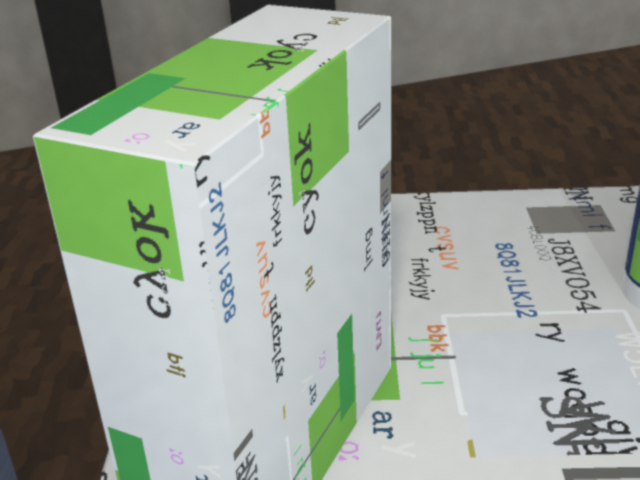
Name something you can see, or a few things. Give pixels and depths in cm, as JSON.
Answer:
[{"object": "box", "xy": [234, 246], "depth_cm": 28.3}]

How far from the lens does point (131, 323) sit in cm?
30.2

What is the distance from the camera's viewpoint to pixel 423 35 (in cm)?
276.0

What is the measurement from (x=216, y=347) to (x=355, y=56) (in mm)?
138

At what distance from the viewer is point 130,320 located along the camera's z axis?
0.988ft

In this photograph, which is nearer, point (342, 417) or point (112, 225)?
point (112, 225)

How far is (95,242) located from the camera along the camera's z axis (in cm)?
28.8

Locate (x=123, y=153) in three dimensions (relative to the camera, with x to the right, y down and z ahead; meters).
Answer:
(-0.062, -0.027, 0.261)

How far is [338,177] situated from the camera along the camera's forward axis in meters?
0.355

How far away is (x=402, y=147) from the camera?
2391mm

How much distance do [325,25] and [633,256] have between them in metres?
0.265

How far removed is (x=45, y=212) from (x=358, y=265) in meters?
1.898

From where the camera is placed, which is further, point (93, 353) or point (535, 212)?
point (535, 212)

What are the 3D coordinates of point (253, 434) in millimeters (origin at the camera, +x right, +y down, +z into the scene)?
(-26, 77, 327)

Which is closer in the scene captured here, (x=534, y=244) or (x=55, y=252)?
(x=534, y=244)

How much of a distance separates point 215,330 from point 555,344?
276 mm

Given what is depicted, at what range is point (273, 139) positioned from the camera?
0.294 meters

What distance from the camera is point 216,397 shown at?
30.1 centimetres
